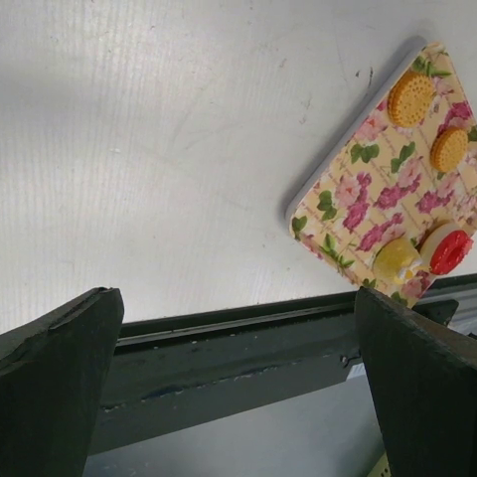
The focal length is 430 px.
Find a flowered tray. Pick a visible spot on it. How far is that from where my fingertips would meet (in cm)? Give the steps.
Where the fingertips would meet: at (235, 297), depth ≈ 14.9 cm
Flowered tray: at (375, 198), depth ≈ 44.7 cm
Ahead = object depth - fingertip depth = 44.7 - 14.9 = 29.8 cm
Right of the fingertips ≈ 14.2 cm
Down from the fingertips ≈ -6.6 cm
Total distance = sqrt(ahead^2 + right^2 + down^2) = sqrt(29.8^2 + 14.2^2 + (-6.6)^2) = 33.7 cm
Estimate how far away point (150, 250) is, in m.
0.345
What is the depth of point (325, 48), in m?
0.334
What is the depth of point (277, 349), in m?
0.506
